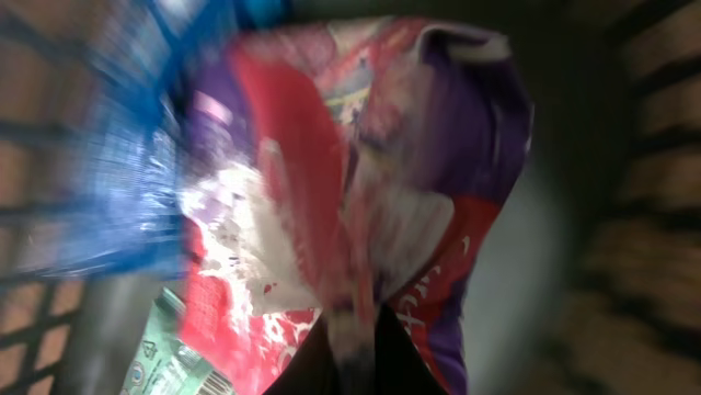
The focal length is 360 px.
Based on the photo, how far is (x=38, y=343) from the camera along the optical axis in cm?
19.2

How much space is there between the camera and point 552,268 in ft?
0.595

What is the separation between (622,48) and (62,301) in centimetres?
31.4

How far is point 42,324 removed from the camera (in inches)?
7.39

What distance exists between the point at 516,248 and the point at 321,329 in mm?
141

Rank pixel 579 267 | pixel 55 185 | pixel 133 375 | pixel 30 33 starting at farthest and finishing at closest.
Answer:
pixel 133 375, pixel 579 267, pixel 55 185, pixel 30 33

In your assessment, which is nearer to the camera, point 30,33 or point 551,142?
point 30,33

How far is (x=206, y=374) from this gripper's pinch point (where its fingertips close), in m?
0.137

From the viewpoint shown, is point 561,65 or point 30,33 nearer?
point 30,33

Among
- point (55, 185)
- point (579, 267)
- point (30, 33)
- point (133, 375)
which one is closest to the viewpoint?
point (30, 33)

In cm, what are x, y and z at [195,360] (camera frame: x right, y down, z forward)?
(-8.6, 8.8, 19.2)

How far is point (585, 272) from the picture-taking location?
0.175 meters

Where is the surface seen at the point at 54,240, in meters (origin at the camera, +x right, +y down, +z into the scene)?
(-0.143, 0.020, 0.168)

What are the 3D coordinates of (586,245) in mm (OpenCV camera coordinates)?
(116, 23, 176)

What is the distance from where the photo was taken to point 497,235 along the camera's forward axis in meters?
0.186

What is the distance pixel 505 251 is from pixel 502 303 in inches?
1.08

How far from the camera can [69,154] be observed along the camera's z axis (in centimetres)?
15.5

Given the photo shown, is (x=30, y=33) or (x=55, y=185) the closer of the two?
(x=30, y=33)

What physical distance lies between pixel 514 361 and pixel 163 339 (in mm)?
193

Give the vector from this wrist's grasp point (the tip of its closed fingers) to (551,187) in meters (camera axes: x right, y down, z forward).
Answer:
(0.102, -0.040, 0.085)

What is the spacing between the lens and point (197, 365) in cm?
19.2

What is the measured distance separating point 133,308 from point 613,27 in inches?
12.02

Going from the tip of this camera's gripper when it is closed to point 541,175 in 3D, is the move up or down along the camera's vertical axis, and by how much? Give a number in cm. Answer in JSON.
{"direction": "up", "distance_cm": 4.6}

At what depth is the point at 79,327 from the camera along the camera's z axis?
21.4 cm

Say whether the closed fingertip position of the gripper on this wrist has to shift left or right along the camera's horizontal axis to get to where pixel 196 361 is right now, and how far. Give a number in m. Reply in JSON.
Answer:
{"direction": "left", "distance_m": 0.084}

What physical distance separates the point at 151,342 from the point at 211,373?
4.4 centimetres

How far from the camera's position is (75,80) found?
144 mm
